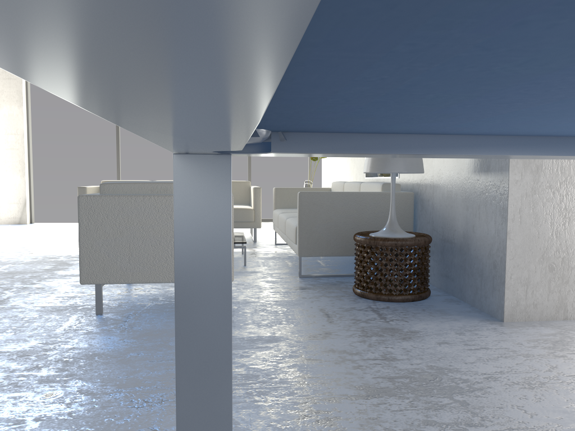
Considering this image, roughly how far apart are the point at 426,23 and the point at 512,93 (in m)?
0.25

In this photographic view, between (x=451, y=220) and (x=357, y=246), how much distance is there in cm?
57

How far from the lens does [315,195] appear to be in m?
3.33

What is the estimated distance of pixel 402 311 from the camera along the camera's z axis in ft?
8.40

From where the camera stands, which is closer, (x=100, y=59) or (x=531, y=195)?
(x=100, y=59)

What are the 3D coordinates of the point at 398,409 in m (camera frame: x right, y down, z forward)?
(0.32, 0.57, 1.46)

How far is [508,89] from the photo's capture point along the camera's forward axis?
448 millimetres

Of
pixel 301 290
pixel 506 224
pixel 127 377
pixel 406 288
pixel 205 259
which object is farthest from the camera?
pixel 301 290

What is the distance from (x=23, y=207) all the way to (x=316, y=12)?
26.3ft

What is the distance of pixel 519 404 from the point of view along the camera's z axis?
149 cm

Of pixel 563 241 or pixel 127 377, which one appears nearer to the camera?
pixel 127 377

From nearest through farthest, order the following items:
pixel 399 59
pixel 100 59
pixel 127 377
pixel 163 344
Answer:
pixel 100 59, pixel 399 59, pixel 127 377, pixel 163 344

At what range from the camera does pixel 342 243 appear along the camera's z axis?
11.1 feet

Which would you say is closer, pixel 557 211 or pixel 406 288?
pixel 557 211

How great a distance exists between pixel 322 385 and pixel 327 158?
16.6 ft

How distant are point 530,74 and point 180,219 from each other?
632 millimetres

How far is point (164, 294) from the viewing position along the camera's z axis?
2894 mm

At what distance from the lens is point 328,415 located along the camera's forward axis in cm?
142

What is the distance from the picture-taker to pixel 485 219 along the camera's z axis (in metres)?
2.52

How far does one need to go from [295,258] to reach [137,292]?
1617mm

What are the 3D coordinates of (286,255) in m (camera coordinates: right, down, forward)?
(-0.01, 0.35, 4.45)

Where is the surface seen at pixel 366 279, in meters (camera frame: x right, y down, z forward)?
(0.45, 0.36, 2.82)

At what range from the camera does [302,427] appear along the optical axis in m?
1.35
